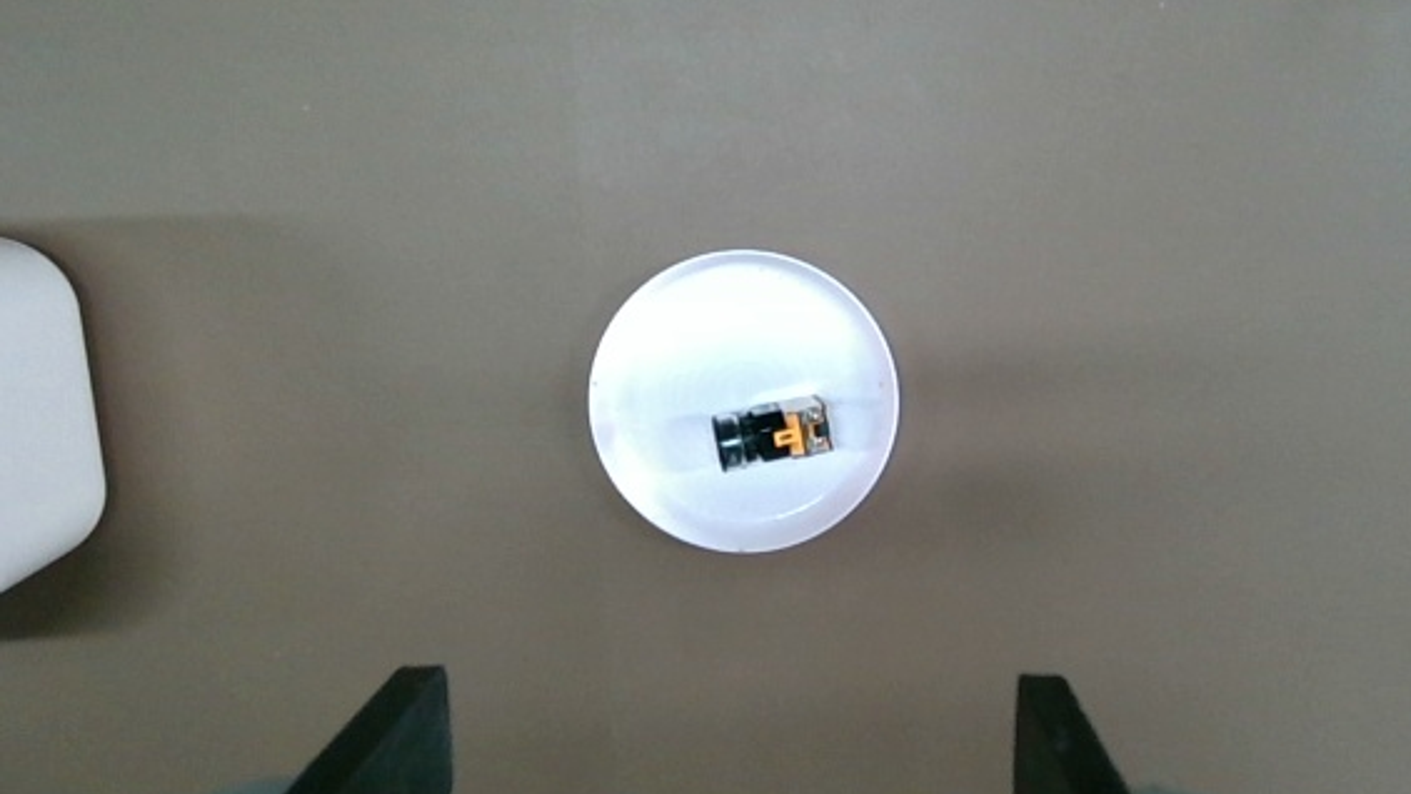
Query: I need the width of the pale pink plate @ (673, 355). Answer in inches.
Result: 7.4 inches
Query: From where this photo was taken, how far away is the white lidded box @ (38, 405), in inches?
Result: 20.6 inches
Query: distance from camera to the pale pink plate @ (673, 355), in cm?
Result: 59.0 centimeters
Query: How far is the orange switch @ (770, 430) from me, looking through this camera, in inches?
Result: 22.2 inches
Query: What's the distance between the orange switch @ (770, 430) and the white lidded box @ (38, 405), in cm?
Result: 40.1 centimeters
